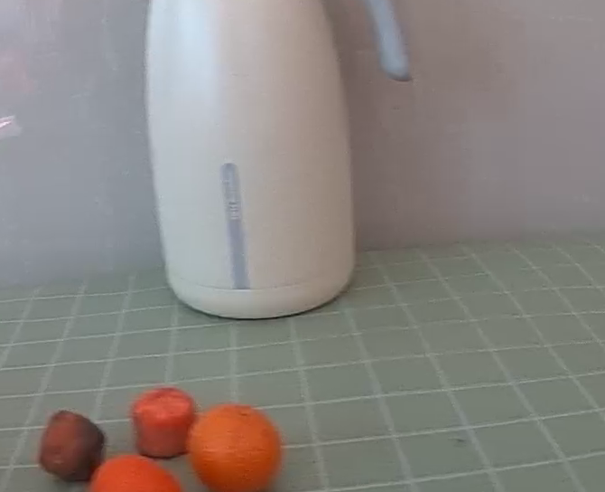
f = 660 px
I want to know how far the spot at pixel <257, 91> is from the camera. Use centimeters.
Approximately 38.4 centimeters

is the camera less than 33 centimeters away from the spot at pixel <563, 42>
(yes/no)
No

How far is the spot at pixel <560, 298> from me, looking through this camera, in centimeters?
Approximately 43.7 centimeters

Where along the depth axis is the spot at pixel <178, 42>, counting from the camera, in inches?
Approximately 15.2 inches

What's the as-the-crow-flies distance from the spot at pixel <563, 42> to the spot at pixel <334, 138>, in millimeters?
Approximately 247 millimeters

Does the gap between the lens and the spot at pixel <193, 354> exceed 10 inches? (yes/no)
Yes

